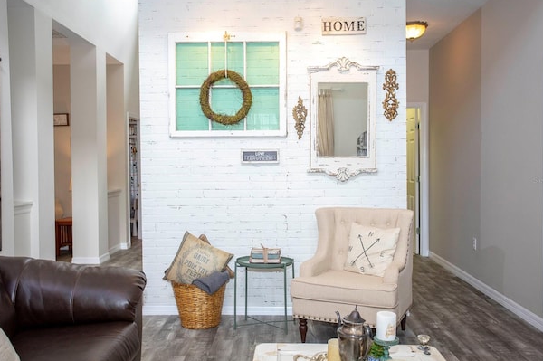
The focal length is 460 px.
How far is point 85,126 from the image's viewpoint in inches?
232

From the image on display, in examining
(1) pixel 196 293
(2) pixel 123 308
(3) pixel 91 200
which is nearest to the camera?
(2) pixel 123 308

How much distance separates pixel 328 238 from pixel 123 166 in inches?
174

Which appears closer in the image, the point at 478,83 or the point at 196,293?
the point at 196,293

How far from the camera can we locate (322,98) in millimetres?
3736

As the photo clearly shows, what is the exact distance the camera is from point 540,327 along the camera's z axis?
133 inches

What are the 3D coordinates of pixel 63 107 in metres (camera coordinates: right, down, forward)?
(-3.25, -1.15, 7.29)

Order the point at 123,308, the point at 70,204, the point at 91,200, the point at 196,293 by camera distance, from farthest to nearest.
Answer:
1. the point at 70,204
2. the point at 91,200
3. the point at 196,293
4. the point at 123,308

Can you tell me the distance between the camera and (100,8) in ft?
19.8

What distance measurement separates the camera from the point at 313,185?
12.4 ft

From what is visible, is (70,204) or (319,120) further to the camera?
(70,204)

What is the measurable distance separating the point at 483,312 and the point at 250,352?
6.81 ft

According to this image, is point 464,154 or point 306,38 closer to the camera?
point 306,38

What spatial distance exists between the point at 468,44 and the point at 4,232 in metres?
4.70

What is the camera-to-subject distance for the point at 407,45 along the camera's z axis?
5958 mm

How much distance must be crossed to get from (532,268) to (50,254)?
4481 millimetres

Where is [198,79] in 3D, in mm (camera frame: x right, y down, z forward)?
(-589, -820, 3747)

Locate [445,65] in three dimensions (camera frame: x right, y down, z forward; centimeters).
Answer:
(207, -136, 547)

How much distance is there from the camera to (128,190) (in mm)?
7092

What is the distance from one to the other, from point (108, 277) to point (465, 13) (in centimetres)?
425

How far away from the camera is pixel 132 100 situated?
725 centimetres

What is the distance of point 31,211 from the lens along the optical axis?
454cm

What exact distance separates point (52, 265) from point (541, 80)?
3472 mm
